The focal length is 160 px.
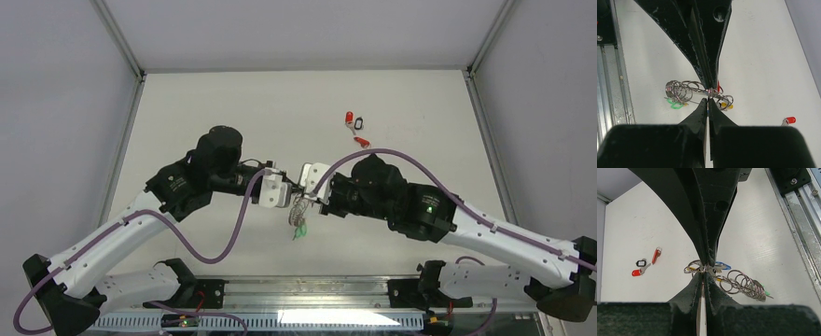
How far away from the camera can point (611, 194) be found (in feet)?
2.64

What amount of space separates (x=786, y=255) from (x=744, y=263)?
9.6 cm

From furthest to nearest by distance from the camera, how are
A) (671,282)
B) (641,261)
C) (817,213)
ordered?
(641,261) → (671,282) → (817,213)

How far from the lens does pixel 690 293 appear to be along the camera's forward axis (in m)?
0.09

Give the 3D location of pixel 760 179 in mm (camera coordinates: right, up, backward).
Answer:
(141, 196, -445)

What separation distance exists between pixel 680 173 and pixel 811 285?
35.3 centimetres

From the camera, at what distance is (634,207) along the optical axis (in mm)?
671

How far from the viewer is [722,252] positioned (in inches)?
17.25

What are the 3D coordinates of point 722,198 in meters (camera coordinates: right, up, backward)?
(0.007, 0.030, -0.091)

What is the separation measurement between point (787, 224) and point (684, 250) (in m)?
0.29

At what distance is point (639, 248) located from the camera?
58.7 centimetres

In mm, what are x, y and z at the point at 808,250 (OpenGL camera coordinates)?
(216, 4, -352)

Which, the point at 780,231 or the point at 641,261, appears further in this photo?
the point at 641,261

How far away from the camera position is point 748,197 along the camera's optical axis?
44.7cm

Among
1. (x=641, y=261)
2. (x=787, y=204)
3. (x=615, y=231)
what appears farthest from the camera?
(x=615, y=231)

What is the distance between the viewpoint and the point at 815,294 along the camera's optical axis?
322 mm

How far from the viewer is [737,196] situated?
1.519 ft

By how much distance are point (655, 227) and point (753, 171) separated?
37.1cm

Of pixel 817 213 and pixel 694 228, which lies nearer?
pixel 694 228

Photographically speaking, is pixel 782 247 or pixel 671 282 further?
pixel 671 282

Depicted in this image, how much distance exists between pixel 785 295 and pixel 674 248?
339 mm

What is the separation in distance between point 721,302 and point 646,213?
61.9 cm

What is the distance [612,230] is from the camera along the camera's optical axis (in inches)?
27.54
